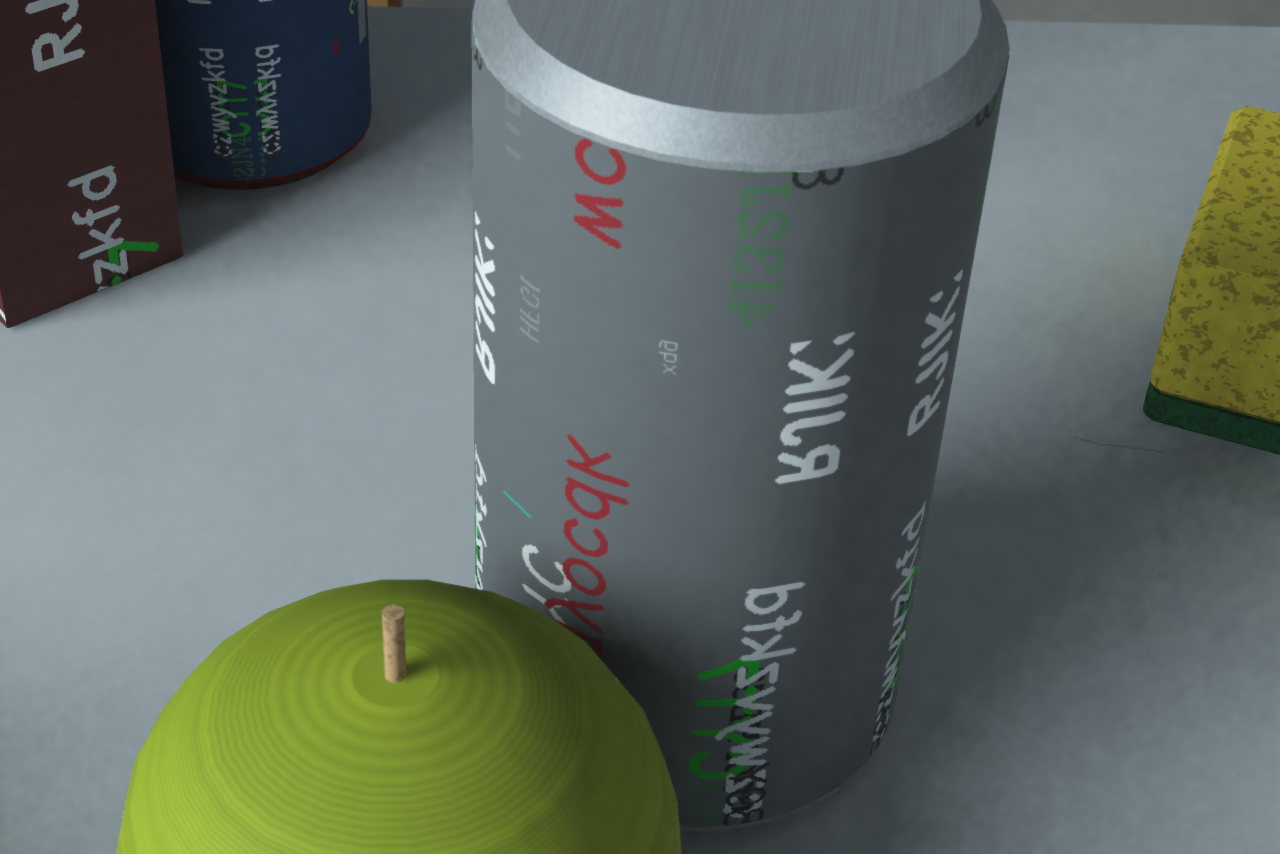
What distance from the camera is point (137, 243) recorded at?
1.344 ft

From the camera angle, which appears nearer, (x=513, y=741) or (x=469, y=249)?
(x=513, y=741)

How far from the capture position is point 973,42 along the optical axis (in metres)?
0.252

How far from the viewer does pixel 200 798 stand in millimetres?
242

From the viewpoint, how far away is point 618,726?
25.6 cm

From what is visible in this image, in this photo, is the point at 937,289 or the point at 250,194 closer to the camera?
the point at 937,289

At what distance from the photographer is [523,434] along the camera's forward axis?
277mm

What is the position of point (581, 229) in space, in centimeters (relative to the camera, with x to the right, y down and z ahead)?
(-0.7, -2.3, 24.9)

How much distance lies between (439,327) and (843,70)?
6.84 inches

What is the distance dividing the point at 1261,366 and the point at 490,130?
0.178 metres

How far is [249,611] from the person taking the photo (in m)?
0.345

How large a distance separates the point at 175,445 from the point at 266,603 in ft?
0.146

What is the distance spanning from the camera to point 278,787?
23.9 centimetres

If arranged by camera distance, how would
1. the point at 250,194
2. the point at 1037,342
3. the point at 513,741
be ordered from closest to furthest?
the point at 513,741, the point at 1037,342, the point at 250,194

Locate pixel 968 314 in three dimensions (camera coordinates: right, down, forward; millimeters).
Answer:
(64, -22, 417)

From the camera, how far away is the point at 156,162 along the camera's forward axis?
40.3cm

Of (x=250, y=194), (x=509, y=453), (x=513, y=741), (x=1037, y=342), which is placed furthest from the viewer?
(x=250, y=194)

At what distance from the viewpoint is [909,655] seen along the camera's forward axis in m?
0.344

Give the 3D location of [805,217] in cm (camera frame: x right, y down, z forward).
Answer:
(1.9, -2.4, 24.2)

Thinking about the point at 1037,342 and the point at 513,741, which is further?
the point at 1037,342

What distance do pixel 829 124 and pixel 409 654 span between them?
3.09 inches

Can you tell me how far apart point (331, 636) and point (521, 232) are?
54 millimetres

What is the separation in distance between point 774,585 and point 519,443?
0.038 metres
